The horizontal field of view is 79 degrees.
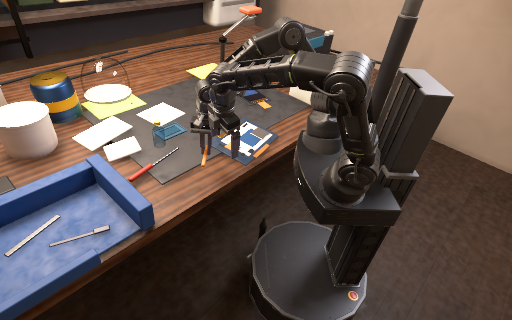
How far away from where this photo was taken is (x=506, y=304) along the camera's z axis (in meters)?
1.800

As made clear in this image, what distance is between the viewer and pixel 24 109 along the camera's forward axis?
124.4 cm

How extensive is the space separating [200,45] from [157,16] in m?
0.537

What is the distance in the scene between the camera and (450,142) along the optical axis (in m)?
3.061

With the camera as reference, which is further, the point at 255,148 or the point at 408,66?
the point at 408,66

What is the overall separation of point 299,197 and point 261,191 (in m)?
0.286

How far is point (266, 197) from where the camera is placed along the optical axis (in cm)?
228.7

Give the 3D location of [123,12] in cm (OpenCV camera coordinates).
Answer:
(-104.6, -116.5, 246.2)

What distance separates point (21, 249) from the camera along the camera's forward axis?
37.15 inches

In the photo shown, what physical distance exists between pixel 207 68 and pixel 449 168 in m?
2.285

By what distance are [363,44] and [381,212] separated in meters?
2.711

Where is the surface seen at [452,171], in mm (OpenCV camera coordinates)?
(1745, 102, 2769)

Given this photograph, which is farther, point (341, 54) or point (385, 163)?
point (385, 163)

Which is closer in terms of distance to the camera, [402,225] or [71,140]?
[71,140]

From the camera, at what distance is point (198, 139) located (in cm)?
148.6

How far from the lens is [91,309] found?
1554mm

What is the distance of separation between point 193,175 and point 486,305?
181.9cm

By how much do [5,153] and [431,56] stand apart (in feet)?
10.561

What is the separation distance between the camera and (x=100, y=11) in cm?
219.5

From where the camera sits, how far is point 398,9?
9.478 feet

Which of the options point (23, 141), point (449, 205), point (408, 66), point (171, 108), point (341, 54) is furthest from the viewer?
point (408, 66)

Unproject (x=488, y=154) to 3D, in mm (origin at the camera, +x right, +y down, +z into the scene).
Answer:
(2149, -51, 2883)

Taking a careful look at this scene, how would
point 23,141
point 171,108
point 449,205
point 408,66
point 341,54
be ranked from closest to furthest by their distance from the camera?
point 341,54
point 23,141
point 171,108
point 449,205
point 408,66
